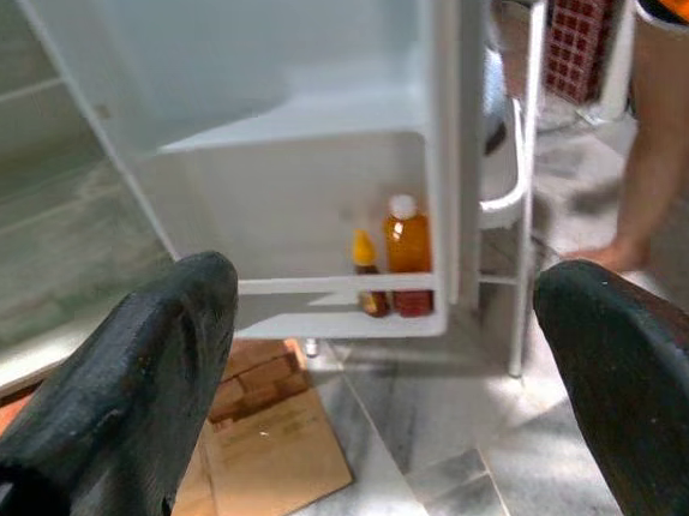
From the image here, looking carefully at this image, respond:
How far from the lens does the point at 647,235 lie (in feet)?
3.103

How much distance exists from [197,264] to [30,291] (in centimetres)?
91.1

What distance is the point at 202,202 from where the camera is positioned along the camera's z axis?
592 mm

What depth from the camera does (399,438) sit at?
34.62 inches

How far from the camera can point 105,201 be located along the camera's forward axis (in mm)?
799

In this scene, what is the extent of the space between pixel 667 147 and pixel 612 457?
2.947 ft

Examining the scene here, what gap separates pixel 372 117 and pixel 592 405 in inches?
17.03

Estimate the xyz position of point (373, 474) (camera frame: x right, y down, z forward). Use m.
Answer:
(0.050, 0.372, 0.844)

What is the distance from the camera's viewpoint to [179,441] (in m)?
0.075

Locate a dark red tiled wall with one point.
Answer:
[582, 25]

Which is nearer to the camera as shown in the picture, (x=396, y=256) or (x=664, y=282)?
(x=396, y=256)

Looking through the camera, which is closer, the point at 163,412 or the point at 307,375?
the point at 163,412

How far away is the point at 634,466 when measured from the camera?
7.2 cm

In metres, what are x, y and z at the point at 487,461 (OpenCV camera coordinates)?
(0.241, 0.343, 0.826)

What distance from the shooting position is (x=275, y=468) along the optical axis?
0.881m

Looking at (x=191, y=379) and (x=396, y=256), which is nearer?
(x=191, y=379)

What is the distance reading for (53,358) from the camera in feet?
2.790

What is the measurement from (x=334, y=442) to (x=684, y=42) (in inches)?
32.43
